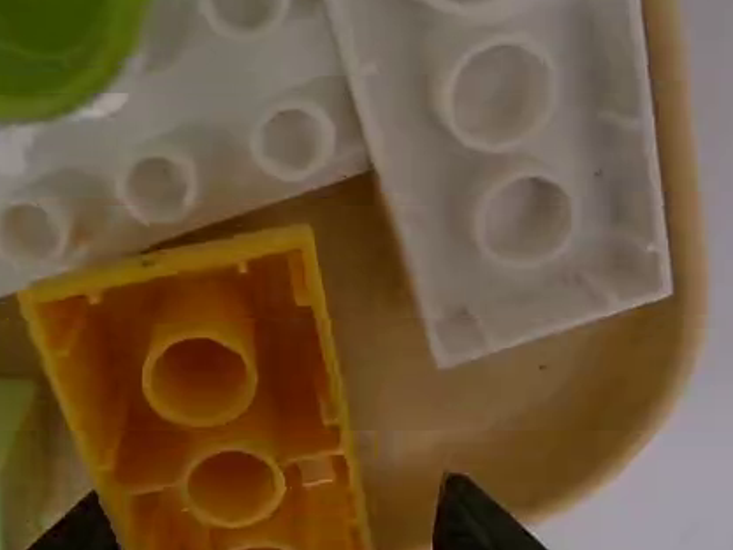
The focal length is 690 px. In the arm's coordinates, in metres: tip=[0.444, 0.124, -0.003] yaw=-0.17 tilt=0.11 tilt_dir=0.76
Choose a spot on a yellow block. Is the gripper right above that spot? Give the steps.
Yellow block: pixel (306, 526)
Where the gripper would land: (280, 517)
Offset right in the picture ≈ 0.004 m
Offset up in the picture ≈ 0.000 m
Picture right, in the arm's axes = (cos(yaw), sin(yaw)) = (cos(-0.17), sin(-0.17)) = (0.986, -0.169)
Picture up, in the arm's axes = (-sin(yaw), cos(yaw)) = (0.169, 0.986)
Move = offset right × picture right + offset up × picture up = 0.004 × (0.986, -0.169) + 0.000 × (0.169, 0.986) = (0.004, -0.001) m
Target = tip + move = (0.444, 0.124) + (0.004, -0.001) = (0.448, 0.123) m
Distance to move = √(0.004² + (-0.001)²) = 0.004 m
Lined up (within 0.02 m)? 0.004 < 0.02, so yes
